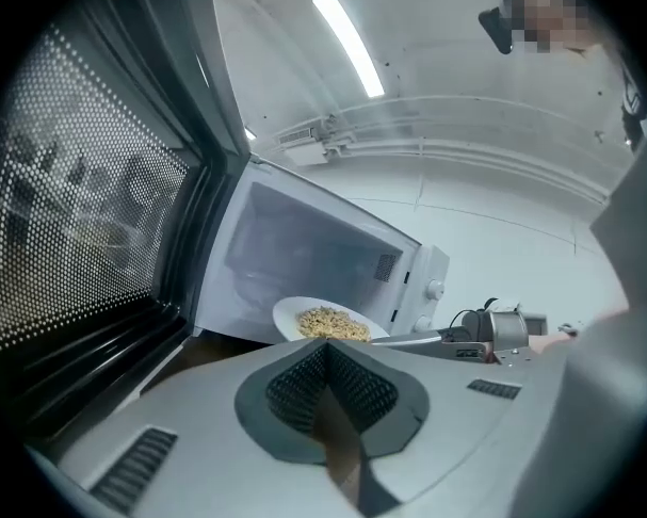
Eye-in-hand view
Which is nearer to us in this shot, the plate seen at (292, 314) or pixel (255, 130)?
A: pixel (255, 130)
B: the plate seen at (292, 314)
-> B
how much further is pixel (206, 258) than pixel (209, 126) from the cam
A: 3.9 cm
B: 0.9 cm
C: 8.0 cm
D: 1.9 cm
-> C
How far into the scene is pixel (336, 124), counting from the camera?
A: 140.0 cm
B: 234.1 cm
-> B
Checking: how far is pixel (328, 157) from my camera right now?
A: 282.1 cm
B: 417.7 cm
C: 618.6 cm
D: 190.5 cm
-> A
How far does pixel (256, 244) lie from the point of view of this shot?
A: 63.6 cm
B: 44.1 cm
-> B
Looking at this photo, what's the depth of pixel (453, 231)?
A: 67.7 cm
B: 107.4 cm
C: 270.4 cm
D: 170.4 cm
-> D
